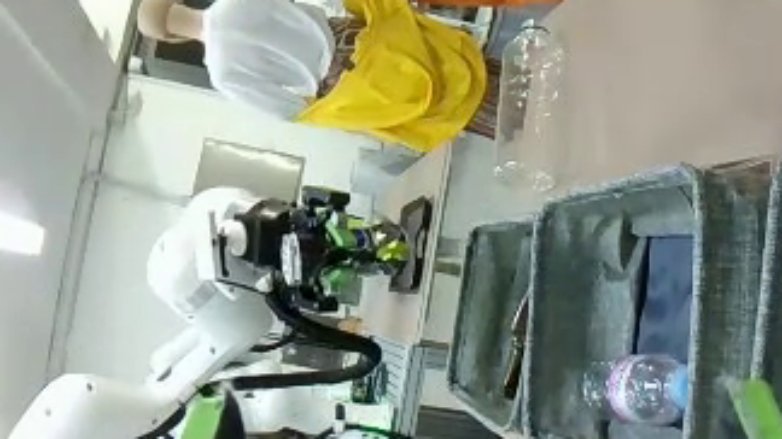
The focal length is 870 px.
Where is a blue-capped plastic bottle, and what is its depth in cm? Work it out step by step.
Position in the image: (640, 389)
Edge pixels: (635, 355), (635, 423)
Size in the image = 423 - 355 = 68 px
Real size: about 5.3 cm
Distance from the camera = focal length * real size / size in the image = 870 * 5.3 / 68 = 67.8 cm
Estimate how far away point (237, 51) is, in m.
2.557
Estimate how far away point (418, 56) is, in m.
2.684
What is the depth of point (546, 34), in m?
1.239
